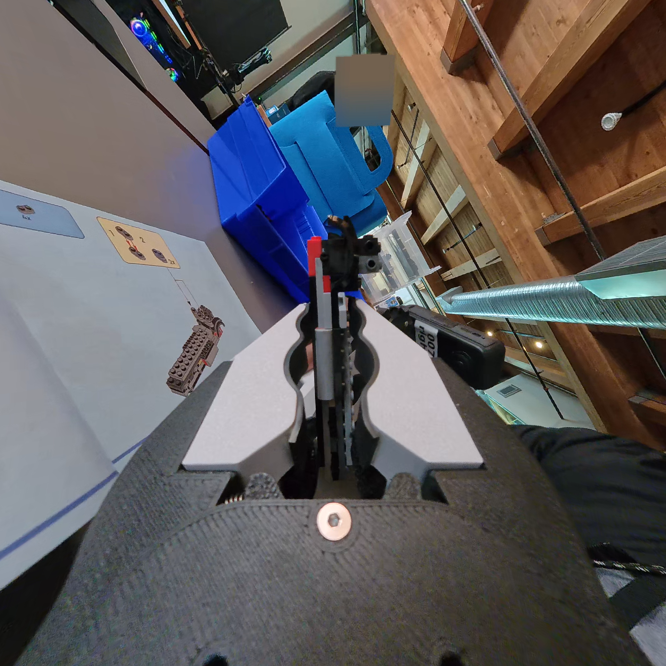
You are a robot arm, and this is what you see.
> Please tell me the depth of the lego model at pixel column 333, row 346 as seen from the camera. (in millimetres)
Its depth is about 124 mm.
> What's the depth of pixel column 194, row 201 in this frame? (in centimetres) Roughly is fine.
30 cm from the camera.
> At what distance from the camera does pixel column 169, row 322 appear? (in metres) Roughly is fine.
Approximately 0.16 m.
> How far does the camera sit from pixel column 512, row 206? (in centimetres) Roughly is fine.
Close to 354 cm.
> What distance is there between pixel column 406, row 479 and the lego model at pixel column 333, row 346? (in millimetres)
About 71 mm, straight-line.
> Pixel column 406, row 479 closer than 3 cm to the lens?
no
